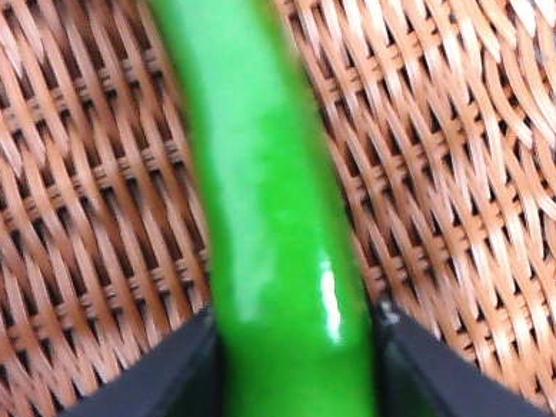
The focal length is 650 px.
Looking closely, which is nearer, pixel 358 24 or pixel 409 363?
pixel 409 363

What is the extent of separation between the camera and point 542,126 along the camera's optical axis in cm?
14.3

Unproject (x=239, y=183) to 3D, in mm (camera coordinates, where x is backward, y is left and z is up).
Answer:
(-114, 7, 4)

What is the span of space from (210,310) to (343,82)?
0.194ft

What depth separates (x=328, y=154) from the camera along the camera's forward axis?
0.401 ft

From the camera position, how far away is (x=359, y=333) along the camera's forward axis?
11.1 cm

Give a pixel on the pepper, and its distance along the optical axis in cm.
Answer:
(263, 232), 11.1 cm

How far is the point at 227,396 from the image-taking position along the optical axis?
0.114 m

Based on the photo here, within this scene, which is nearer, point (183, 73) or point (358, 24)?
point (183, 73)

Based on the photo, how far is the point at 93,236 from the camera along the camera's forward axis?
0.477 feet

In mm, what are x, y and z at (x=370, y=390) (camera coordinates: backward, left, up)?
(-112, -16, -31)

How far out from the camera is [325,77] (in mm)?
147

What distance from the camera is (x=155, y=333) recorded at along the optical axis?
14.6 centimetres

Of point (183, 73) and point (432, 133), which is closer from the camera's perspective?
point (183, 73)

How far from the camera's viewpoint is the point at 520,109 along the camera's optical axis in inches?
5.71

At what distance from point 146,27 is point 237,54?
37 mm

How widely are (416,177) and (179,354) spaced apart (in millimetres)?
71

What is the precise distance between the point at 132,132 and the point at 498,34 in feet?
0.278
